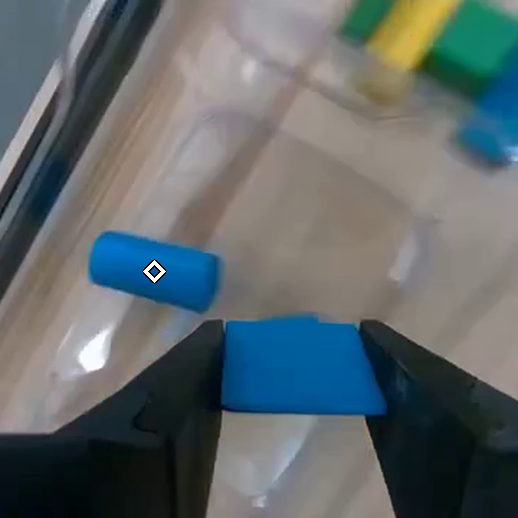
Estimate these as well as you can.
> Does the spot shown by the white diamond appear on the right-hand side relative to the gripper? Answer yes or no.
No.
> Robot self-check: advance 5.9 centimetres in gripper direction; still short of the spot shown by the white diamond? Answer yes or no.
Yes.
